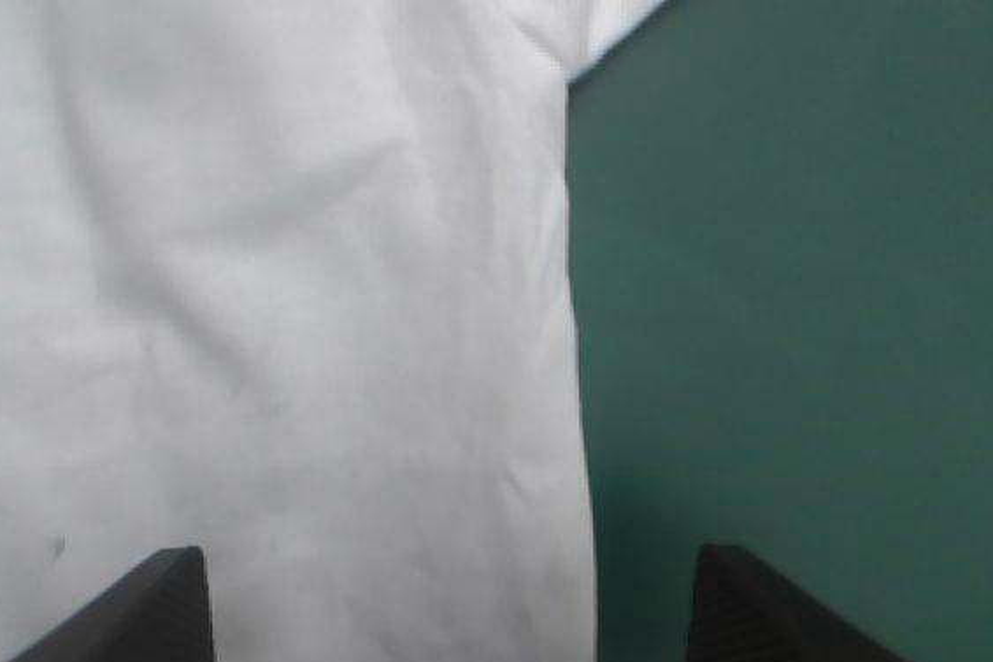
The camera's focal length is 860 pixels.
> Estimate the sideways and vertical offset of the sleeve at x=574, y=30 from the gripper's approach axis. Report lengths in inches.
Aligning the claw with the sleeve at x=574, y=30 in the gripper's frame takes 0.9 inches right and 3.0 inches up.
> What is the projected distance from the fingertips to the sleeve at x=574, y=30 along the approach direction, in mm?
Roughly 61 millimeters ahead of the tips.
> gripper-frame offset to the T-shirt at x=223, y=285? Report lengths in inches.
Move the gripper 1.5 inches left, 1.4 inches up and 1.7 inches forward.
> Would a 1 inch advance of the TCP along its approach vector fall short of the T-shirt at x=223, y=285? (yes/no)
yes
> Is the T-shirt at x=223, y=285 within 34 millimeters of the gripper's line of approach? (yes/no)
no
